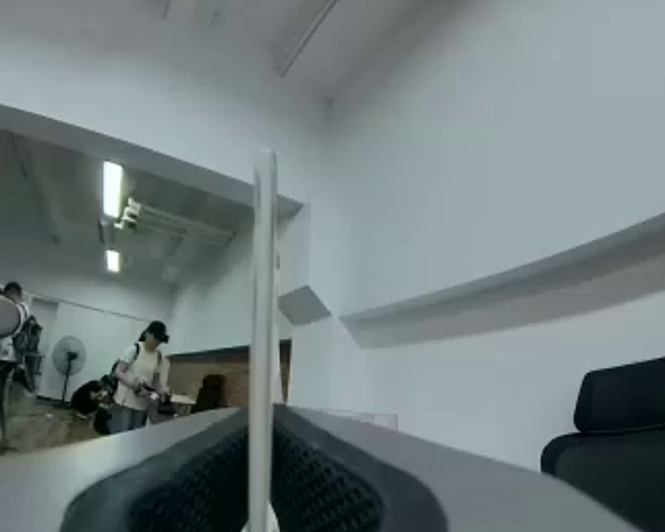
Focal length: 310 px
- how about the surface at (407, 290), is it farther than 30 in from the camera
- yes
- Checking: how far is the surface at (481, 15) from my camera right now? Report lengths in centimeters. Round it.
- approx. 117 cm
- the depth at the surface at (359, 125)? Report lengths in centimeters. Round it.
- approx. 184 cm
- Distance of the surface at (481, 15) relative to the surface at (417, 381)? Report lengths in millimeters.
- approx. 1642 mm
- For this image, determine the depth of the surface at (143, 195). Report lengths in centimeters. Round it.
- approx. 351 cm
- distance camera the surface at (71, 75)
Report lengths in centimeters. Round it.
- approx. 111 cm
